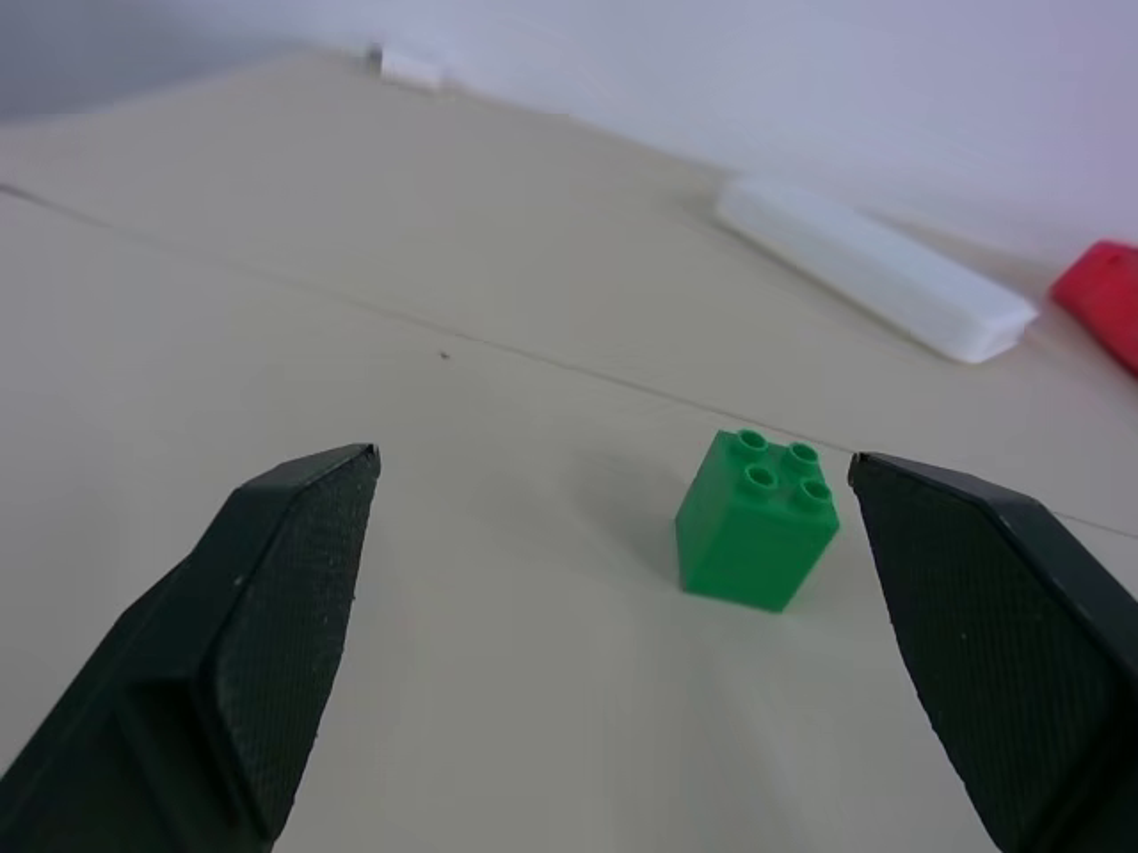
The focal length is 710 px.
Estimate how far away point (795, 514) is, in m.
0.18
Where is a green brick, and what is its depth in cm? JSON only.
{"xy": [756, 519], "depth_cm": 17.7}
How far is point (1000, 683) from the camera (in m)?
0.07
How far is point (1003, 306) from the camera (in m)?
0.38
